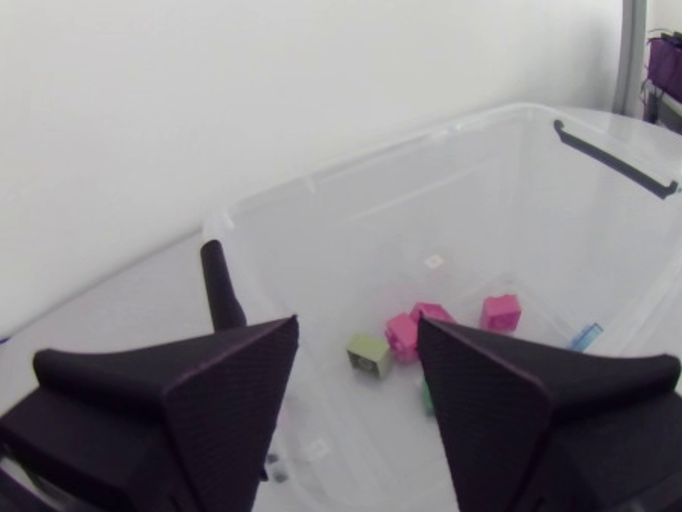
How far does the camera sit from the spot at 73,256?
41.2 cm
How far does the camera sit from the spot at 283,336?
9.2 cm
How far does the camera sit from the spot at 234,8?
34.9 cm
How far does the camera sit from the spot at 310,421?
26.6 cm
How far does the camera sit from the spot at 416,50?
51.7 cm
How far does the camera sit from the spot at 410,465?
22.3 cm
